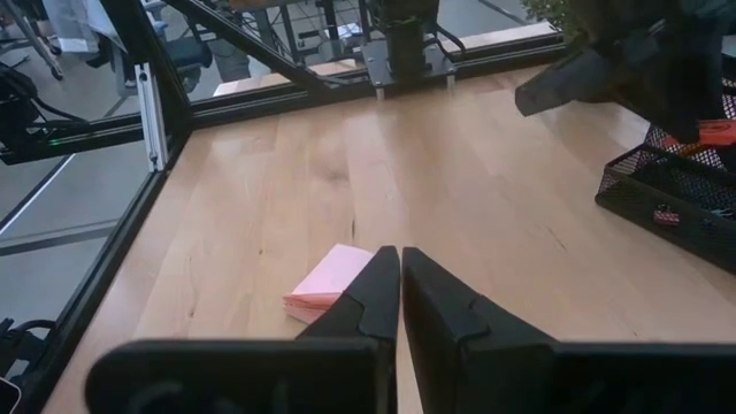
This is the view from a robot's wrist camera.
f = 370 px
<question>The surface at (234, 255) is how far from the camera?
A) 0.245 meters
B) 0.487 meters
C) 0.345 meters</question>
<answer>C) 0.345 meters</answer>
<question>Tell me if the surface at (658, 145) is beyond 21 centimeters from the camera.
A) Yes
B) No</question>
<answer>A) Yes</answer>
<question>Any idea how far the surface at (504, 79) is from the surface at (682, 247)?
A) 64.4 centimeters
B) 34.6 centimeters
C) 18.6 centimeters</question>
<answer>B) 34.6 centimeters</answer>
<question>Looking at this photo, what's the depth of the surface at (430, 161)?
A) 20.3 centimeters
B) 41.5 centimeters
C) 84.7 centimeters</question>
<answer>B) 41.5 centimeters</answer>
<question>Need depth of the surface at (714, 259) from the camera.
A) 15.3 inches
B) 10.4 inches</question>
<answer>B) 10.4 inches</answer>
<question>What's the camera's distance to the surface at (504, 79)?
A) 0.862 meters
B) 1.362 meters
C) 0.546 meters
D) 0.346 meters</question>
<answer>C) 0.546 meters</answer>
